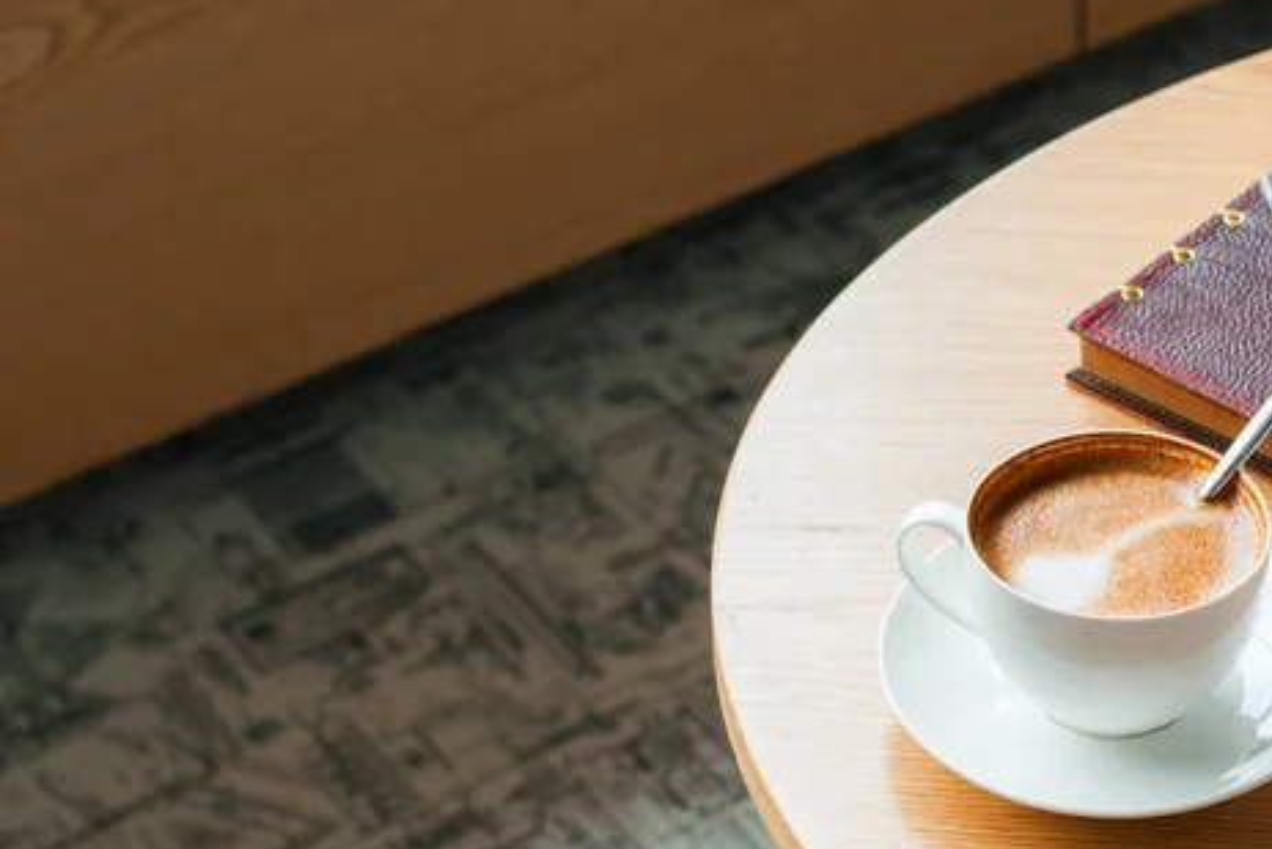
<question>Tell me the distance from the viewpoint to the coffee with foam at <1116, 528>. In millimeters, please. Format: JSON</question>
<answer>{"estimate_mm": 1047}</answer>
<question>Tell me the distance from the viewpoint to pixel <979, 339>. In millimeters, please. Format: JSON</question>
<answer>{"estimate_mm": 1232}</answer>
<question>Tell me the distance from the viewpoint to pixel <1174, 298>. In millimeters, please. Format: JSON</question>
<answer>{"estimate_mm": 1205}</answer>
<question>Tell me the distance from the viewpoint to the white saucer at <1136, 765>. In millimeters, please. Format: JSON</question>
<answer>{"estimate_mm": 1049}</answer>
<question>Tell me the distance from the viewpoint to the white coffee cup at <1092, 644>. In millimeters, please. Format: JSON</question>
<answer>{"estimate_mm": 1007}</answer>
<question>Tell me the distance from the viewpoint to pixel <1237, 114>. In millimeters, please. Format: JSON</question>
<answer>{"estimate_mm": 1333}</answer>
